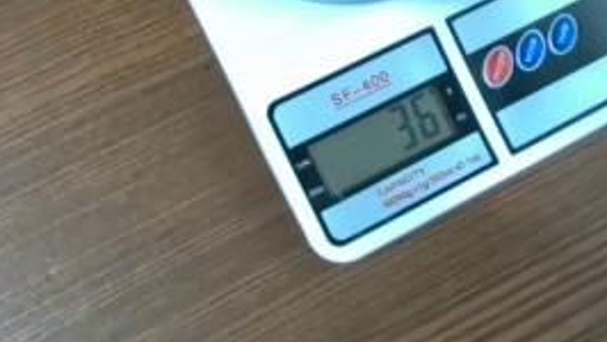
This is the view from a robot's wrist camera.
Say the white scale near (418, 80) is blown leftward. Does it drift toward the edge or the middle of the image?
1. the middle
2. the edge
1

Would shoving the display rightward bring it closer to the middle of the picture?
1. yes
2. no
2

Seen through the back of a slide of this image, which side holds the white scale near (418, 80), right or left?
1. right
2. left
2

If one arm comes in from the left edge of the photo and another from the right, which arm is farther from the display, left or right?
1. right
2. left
2

